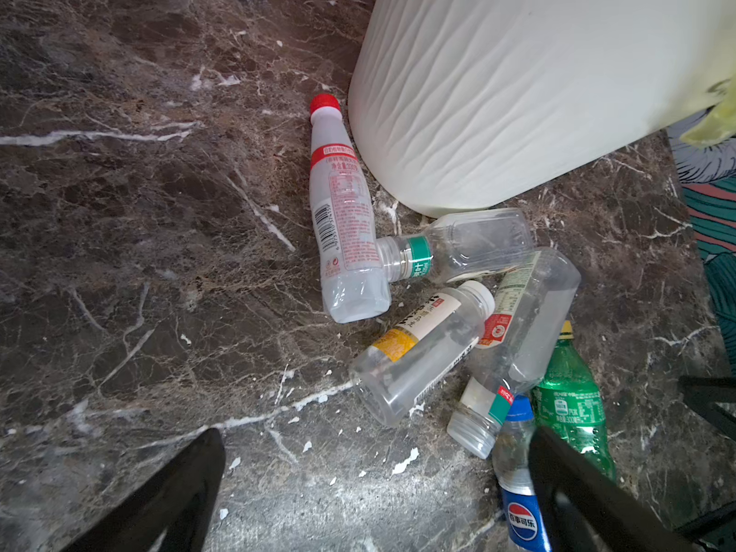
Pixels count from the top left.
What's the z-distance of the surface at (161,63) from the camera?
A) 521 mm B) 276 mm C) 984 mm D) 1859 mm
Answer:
B
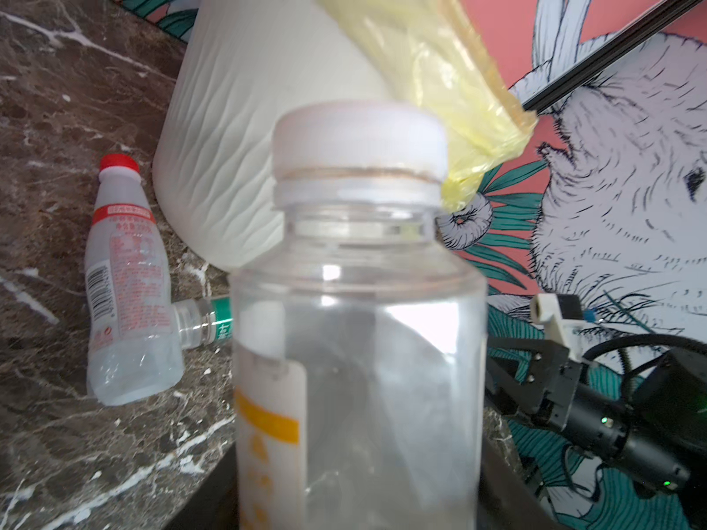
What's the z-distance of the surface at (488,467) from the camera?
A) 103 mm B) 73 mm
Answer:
B
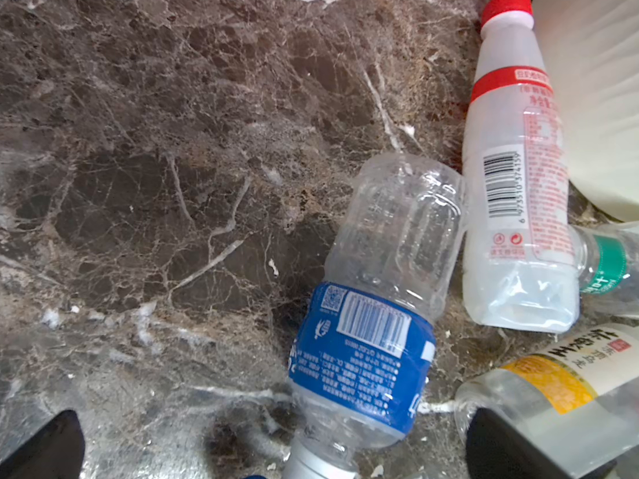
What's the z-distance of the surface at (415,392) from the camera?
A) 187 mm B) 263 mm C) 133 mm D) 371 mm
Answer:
A
